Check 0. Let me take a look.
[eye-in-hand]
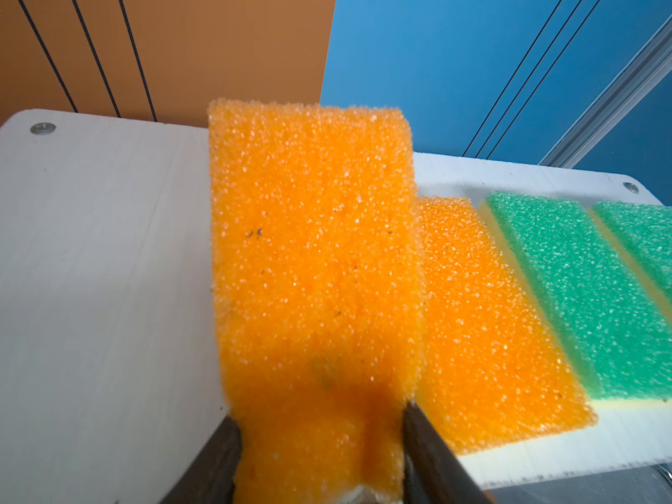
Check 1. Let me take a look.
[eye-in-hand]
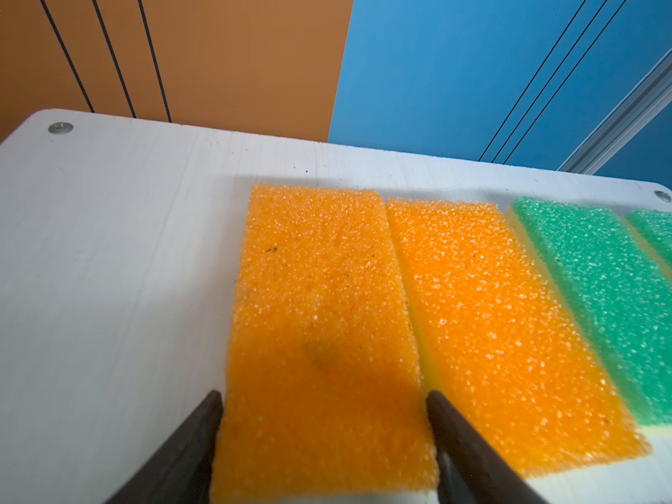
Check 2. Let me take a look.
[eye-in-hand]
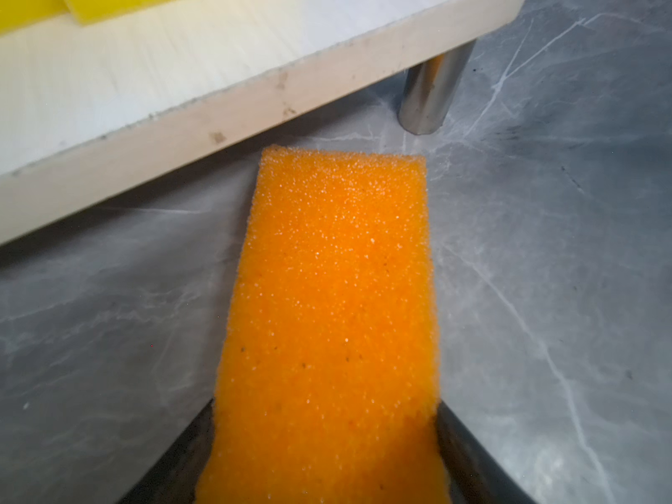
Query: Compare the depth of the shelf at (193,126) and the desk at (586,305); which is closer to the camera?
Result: The shelf.
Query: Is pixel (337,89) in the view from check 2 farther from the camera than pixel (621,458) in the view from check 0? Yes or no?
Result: No.
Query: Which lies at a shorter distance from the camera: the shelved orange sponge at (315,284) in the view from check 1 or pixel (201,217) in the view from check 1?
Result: The shelved orange sponge at (315,284) in the view from check 1.
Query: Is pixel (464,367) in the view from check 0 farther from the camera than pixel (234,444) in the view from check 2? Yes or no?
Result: Yes.
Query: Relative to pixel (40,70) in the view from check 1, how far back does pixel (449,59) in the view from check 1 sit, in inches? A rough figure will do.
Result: Approx. 5 inches.
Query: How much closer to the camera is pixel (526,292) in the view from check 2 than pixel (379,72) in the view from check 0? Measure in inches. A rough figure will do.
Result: 10 inches.
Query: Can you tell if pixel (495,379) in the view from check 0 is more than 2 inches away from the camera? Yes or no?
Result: Yes.
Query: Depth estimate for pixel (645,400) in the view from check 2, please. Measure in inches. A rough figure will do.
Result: Approx. 4 inches.
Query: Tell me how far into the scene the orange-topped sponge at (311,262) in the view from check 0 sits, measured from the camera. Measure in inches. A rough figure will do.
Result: Approx. 3 inches.
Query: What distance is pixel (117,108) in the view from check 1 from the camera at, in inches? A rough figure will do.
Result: Approx. 12 inches.
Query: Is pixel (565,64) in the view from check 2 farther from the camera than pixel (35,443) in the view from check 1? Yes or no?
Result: Yes.
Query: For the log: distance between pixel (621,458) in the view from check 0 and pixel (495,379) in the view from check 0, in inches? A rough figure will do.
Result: Approx. 3 inches.
